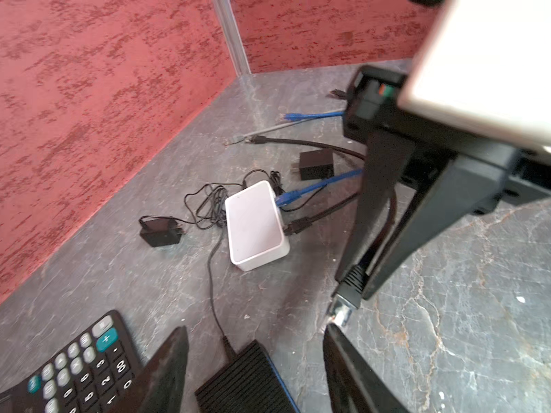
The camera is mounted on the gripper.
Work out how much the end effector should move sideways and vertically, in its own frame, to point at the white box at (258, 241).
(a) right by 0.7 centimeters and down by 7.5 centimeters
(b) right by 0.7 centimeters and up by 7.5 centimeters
a
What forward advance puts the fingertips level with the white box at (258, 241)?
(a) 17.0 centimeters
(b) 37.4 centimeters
a
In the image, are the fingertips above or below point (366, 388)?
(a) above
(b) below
a
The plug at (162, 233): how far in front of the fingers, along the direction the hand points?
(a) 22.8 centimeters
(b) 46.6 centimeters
a
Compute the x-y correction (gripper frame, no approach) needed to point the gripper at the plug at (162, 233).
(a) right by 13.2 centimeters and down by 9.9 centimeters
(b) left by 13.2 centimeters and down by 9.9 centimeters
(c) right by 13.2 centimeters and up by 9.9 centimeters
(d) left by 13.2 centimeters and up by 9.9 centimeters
b
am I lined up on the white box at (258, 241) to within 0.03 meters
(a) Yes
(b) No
b
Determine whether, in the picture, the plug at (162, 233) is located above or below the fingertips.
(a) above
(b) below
a
